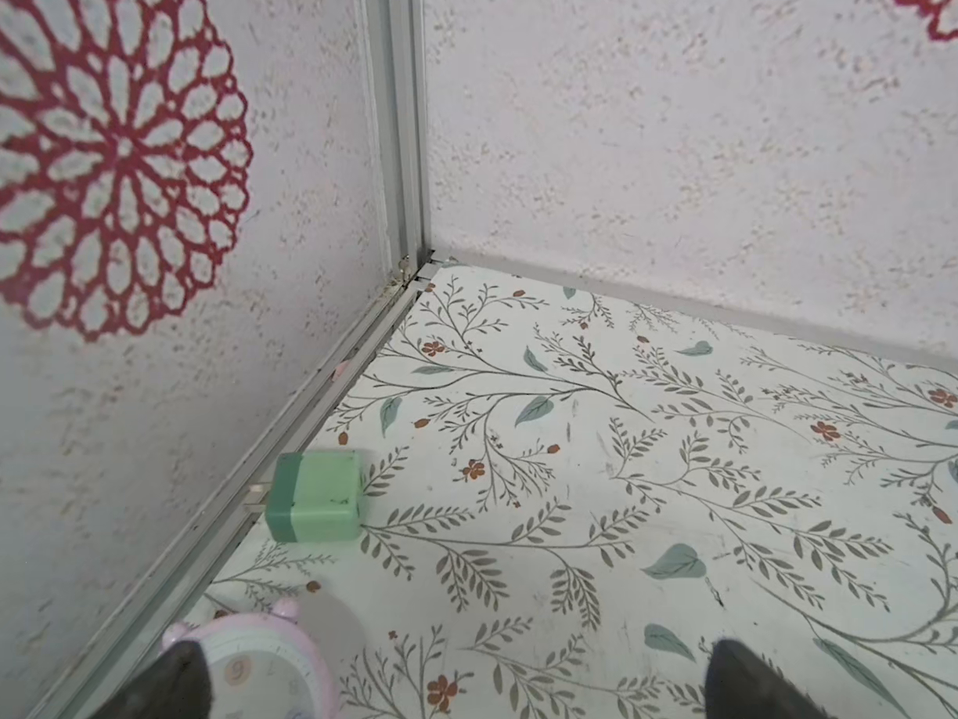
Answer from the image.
If the image were mistakenly rotated a full 360 degrees, which side of centre would the small green block at (315, 499) land on, right or left?
left
Is it false that the pink alarm clock at (262, 717) sits left of the photo's centre?
no
Scanning this photo from bottom to top, which of the small green block at (315, 499) or the pink alarm clock at (262, 717) do you reach last?
the small green block
